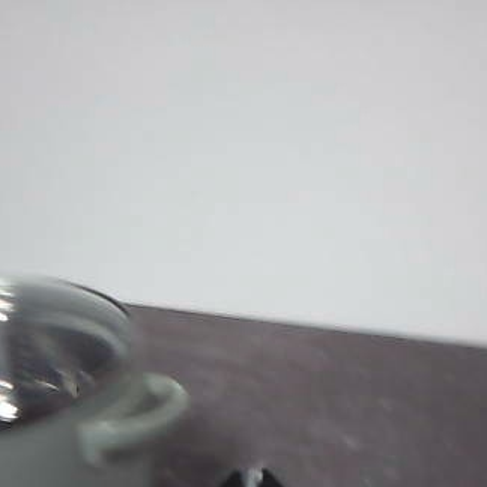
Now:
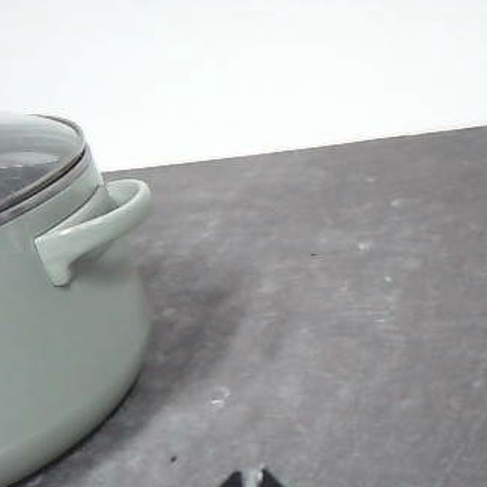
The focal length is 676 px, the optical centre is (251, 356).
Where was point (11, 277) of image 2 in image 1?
[51, 458]
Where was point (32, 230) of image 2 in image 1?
[76, 418]
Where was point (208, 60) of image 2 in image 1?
[241, 233]
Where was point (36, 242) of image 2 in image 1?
[79, 428]
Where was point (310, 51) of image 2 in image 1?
[332, 247]
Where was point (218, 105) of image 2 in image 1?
[242, 272]
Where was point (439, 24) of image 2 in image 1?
[447, 252]
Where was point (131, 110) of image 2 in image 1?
[163, 257]
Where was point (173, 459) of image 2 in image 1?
out of view
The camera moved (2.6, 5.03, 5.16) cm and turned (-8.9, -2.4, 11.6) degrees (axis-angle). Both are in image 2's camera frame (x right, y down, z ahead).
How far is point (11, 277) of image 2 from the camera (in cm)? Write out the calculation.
In image 1: (51, 458)
Lens distortion: small
With the camera's turn undone = (51, 458) rotated by (8.9, 2.4, -11.6) degrees = (98, 387)
Disparity in y = 387 - 277 = 110 px
Pixels from centre = 387 - 356 = 31 px
Depth = (focal length * move down - pixels from centre * move ahead) / disparity = (676 * 5.03 - 31 * 5.16) / 110 = (3400.28 - 159.96) / 110 = 3240.32 / 110 = 29.5 cm
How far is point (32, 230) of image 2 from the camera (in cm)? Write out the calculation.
In image 1: (76, 418)
Lens distortion: small
With the camera's turn undone = (76, 418) rotated by (8.9, 2.4, -11.6) degrees = (112, 344)
Disparity in y = 344 - 230 = 114 px
Pixels from centre = 344 - 356 = -12 px
Depth = (focal length * move down - pixels from centre * move ahead) / disparity = (676 * 5.03 - (-12) * 5.16) / 114 = (3400.28 - (-61.92)) / 114 = 3462.2 / 114 = 30.4 cm
